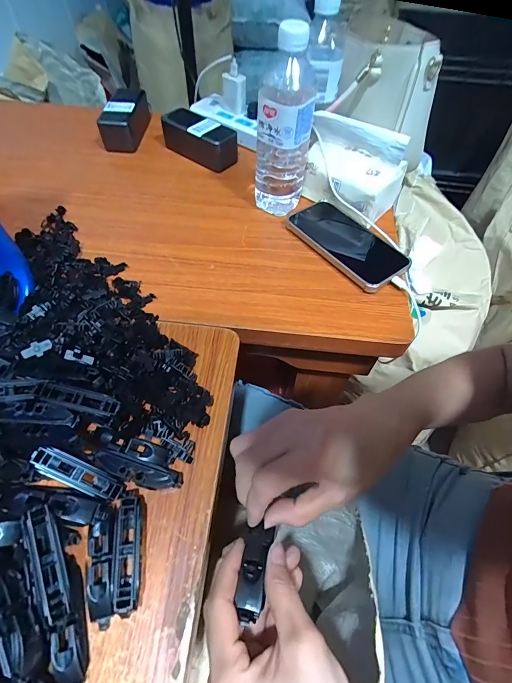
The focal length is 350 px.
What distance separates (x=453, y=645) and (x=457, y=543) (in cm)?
7.9

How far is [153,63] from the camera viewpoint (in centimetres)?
122.4

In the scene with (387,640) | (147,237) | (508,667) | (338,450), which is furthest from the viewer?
(147,237)

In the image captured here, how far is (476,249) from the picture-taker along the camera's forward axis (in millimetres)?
654

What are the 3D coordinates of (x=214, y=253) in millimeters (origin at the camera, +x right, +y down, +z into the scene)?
(-56, -119, 475)

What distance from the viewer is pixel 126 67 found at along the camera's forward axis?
5.049 feet

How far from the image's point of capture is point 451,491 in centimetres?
40.1

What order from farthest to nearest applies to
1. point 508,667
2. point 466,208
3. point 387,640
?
point 466,208
point 387,640
point 508,667

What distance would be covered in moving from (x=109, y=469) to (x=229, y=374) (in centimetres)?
14.3

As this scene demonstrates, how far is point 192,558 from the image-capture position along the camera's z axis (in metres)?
0.279

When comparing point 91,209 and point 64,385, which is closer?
point 64,385

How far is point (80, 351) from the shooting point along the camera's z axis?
33.3 cm

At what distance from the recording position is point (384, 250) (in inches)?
19.08

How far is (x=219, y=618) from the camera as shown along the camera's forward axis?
19.0cm

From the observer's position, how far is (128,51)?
1.503 metres

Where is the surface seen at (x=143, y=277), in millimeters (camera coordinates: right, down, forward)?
(-141, -80, 438)

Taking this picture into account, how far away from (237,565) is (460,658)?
0.226m

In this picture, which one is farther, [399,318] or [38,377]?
[399,318]

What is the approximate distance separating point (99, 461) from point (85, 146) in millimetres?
545

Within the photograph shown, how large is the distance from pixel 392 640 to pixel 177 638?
0.240m

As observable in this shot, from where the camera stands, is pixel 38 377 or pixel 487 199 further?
pixel 487 199

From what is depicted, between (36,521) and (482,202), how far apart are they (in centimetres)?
126.5

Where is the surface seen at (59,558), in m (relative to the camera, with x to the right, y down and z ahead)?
(-0.139, 0.153, 0.249)
